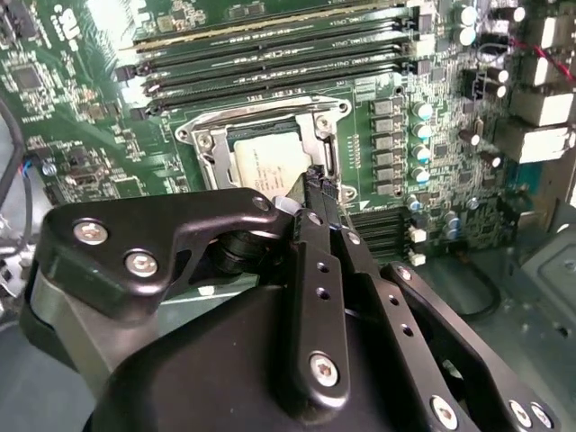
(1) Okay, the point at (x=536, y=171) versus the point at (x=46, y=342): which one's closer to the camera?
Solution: The point at (x=46, y=342).
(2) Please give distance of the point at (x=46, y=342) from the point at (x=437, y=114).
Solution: 21.0 centimeters.
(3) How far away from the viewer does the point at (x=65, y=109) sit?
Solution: 20.0 centimeters.
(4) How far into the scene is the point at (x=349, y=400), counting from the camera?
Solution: 6.7 centimeters.
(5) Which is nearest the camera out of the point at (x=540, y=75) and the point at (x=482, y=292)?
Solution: The point at (x=540, y=75).
